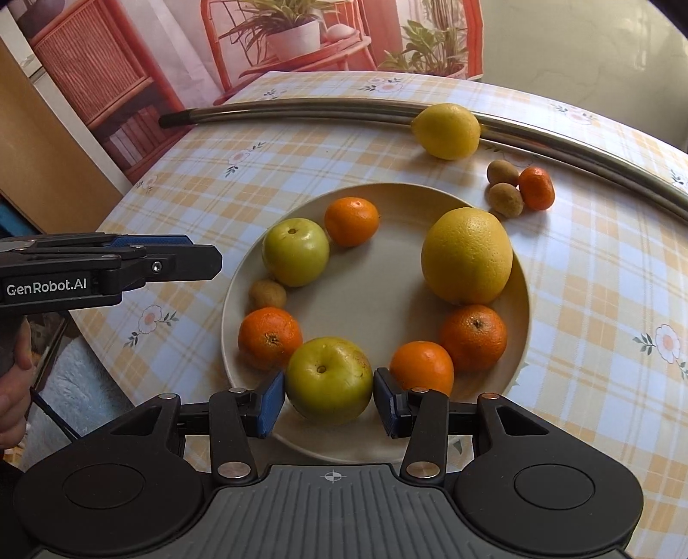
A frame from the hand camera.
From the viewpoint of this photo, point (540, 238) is 20.7 cm away.
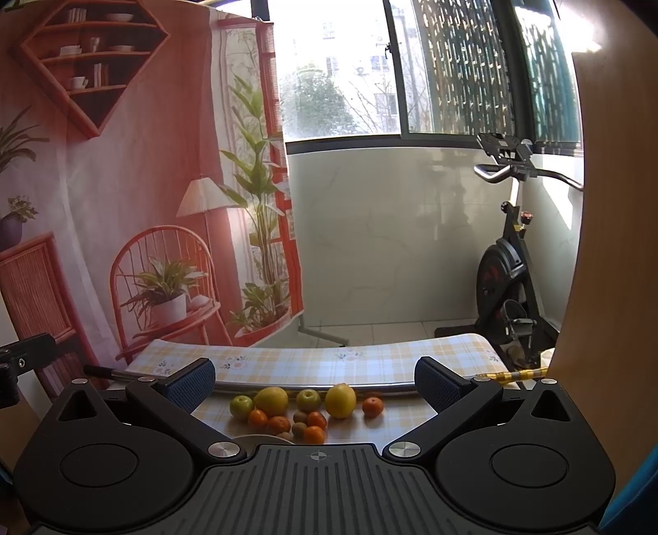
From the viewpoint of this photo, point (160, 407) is 7.0 cm away.
